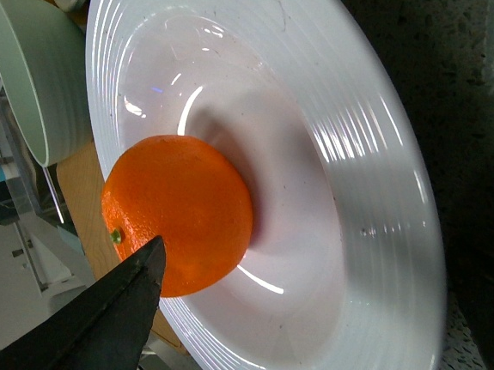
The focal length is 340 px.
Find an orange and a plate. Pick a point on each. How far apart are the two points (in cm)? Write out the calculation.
Orange: at (173, 189), depth ≈ 13.8 cm
Plate: at (238, 54), depth ≈ 13.0 cm
Difference in the image plane ≈ 5.8 cm
Depth difference = 13.8 - 13.0 = 0.8 cm
Total distance = √(difference in the image plane² + depth difference²) = √(5.8² + 0.8²) = 5.9 cm
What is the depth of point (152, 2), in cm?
12.9
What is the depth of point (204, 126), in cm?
17.2
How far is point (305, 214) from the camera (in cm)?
13.8
